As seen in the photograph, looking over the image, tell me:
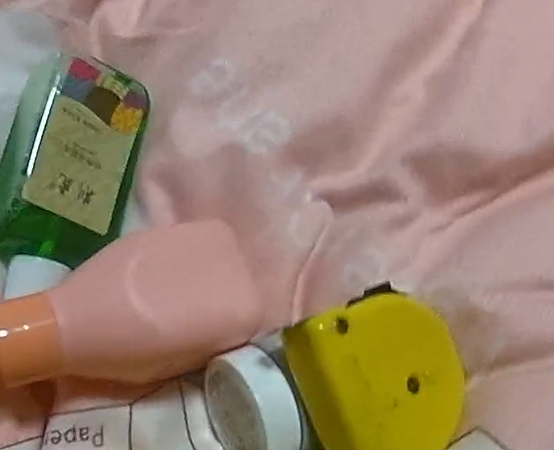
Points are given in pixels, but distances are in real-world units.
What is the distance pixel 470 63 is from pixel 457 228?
7.4 centimetres

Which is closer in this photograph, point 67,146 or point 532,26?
point 67,146

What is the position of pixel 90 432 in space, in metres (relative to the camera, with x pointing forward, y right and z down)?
(0.181, -0.060, 0.066)

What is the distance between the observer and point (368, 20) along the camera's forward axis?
0.790 ft

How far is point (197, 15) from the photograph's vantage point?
24.4 centimetres

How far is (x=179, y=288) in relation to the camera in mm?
175

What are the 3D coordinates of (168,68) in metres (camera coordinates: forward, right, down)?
(0.239, -0.042, -0.065)

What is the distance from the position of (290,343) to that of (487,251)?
3.17 inches

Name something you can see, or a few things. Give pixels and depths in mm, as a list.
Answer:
- small jar (249, 414): 171 mm
- pink bottle (160, 309): 172 mm
- yellow tape measure (374, 374): 160 mm
- green bottle (71, 164): 206 mm

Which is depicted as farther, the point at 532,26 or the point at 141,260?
the point at 532,26

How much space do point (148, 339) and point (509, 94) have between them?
6.42 inches

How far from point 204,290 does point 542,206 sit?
0.412ft

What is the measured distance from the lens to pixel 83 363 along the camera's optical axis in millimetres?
168

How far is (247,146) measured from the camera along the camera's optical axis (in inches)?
8.55

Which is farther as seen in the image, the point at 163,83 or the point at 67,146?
the point at 163,83

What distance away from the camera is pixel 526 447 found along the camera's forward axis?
0.156 meters

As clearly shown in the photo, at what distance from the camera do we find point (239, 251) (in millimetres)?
193

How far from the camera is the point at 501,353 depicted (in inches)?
7.01
